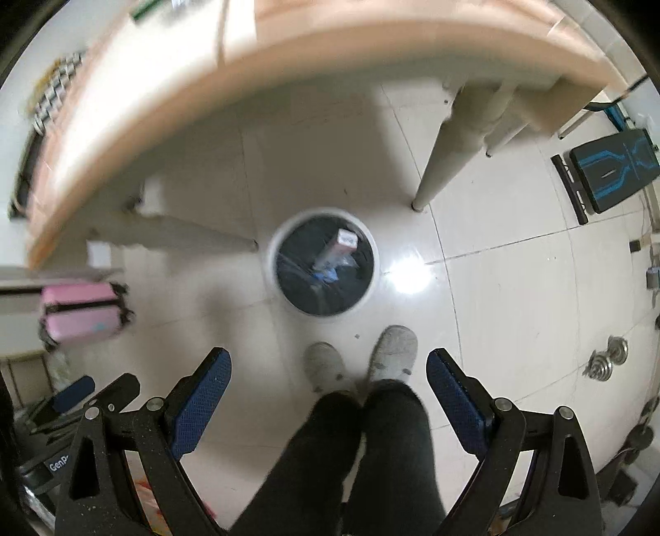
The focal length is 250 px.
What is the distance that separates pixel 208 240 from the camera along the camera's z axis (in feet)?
1.781

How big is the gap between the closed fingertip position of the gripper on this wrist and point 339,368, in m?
0.588

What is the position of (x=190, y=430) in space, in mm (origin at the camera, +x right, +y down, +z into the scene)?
(-53, 58, 73)

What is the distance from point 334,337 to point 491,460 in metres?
0.709

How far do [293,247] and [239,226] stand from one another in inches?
11.60

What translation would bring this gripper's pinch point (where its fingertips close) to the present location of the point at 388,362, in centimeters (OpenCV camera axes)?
(15.6, 19.4, 51.9)

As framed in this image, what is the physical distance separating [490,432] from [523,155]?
970 millimetres

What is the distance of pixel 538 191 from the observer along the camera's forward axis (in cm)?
62.1

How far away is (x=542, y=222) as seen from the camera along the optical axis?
621 millimetres

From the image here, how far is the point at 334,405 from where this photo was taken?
57.6 centimetres

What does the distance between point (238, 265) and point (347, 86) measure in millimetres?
744

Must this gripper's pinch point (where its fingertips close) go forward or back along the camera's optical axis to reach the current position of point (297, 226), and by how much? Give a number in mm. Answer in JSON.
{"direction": "forward", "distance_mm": 468}

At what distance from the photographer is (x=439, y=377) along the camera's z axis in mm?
106

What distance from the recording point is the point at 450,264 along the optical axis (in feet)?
2.241

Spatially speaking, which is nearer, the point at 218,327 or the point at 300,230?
the point at 300,230

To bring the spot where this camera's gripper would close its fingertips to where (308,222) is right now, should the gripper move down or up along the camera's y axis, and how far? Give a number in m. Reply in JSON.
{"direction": "up", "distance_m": 0.169}

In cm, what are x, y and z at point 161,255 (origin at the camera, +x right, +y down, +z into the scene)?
(-68.6, -8.9, 87.7)

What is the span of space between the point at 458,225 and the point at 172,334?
1.103 m

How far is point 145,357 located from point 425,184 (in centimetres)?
128.1

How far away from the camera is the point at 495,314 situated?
2.160 ft

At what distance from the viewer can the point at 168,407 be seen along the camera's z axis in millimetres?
72

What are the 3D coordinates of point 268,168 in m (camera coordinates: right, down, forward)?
(-0.205, -0.362, 0.778)

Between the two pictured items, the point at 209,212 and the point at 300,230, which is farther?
the point at 209,212

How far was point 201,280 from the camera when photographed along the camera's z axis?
2.738 feet
